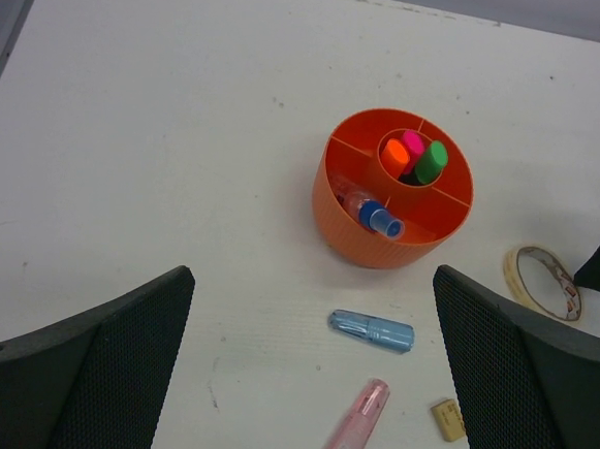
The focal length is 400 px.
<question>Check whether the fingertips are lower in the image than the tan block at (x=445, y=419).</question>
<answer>no</answer>
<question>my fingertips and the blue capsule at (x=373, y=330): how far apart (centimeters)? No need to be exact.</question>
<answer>26</answer>
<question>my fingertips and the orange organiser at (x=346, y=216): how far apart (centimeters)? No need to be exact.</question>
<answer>20</answer>
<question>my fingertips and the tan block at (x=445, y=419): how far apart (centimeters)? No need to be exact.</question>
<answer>30</answer>
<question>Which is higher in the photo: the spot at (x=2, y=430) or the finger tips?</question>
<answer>the finger tips</answer>
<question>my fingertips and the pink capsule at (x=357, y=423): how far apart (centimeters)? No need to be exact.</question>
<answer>26</answer>
